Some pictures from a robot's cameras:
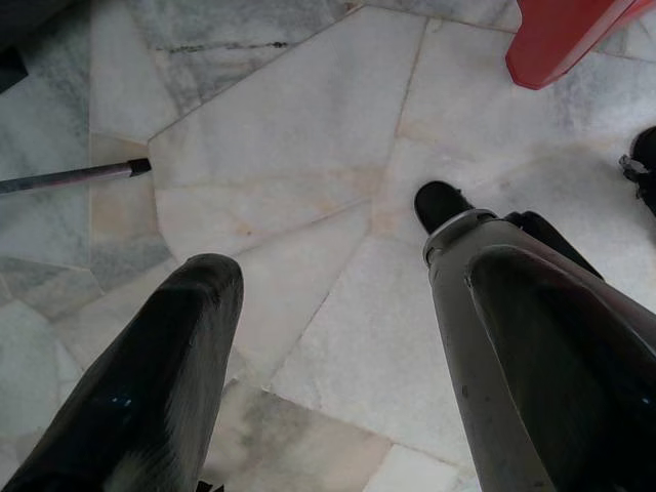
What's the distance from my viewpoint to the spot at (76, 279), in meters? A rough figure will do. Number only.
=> 0.75
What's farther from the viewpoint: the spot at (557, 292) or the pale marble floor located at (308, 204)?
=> pale marble floor located at (308, 204)
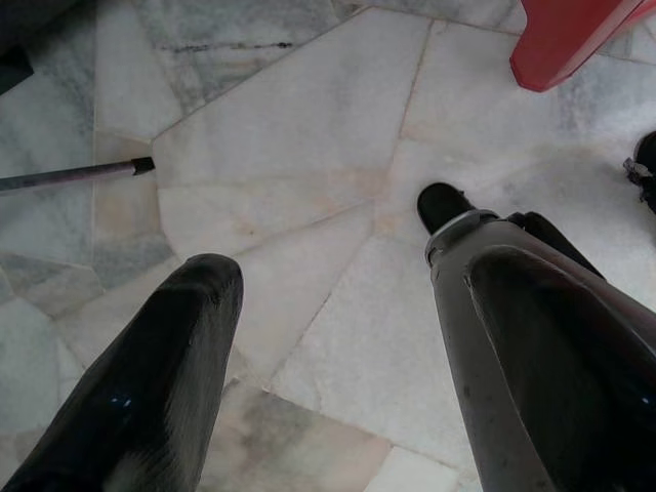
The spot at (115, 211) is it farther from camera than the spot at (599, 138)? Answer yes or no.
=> yes
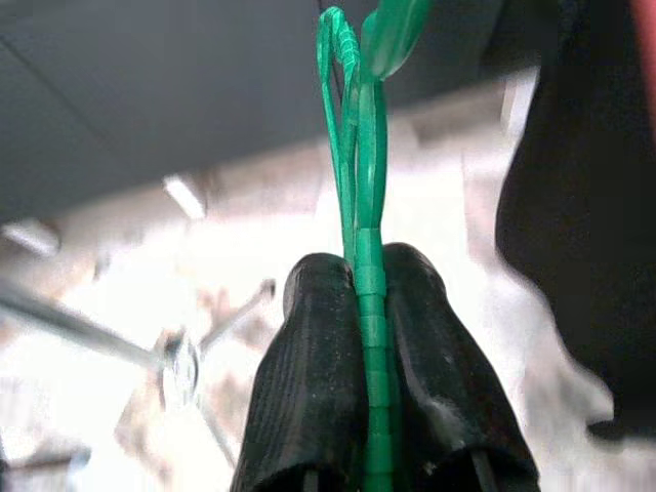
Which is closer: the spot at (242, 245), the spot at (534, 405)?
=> spot at (534, 405)
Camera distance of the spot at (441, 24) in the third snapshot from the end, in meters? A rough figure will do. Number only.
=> 0.57
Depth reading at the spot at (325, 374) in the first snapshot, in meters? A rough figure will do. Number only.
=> 0.67
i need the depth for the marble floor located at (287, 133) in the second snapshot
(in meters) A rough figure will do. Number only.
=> 0.63
